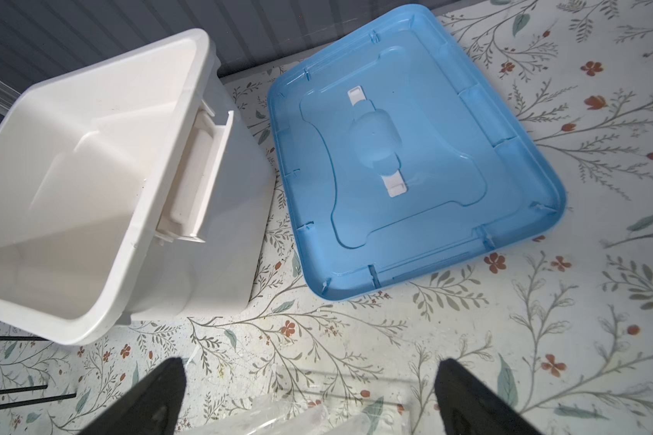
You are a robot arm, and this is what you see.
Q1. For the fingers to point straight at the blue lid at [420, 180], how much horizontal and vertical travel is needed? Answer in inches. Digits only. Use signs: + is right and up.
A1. +4.8, +0.1

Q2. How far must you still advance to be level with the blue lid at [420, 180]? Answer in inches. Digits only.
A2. 8.0

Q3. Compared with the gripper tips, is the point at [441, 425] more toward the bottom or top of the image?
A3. bottom

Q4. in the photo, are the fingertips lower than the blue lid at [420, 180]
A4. yes

